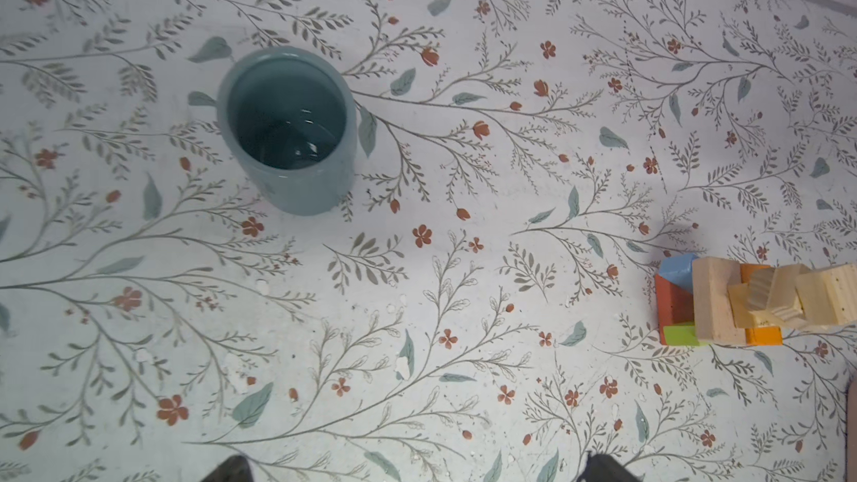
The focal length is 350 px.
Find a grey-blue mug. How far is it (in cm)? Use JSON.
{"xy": [285, 107], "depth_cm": 24.3}
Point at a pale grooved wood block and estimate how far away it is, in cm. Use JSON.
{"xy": [715, 273], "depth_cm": 25.9}
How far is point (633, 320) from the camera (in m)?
0.308
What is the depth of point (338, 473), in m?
0.246
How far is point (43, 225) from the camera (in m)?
0.232
